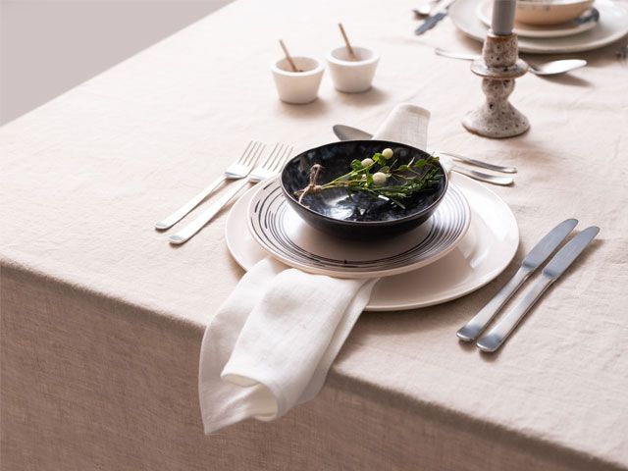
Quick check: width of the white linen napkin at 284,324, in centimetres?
10.0cm
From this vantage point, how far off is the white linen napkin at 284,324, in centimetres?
107.6cm
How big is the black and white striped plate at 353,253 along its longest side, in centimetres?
19.0cm
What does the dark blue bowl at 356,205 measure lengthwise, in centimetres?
14.8cm
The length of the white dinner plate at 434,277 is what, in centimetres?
25.8cm
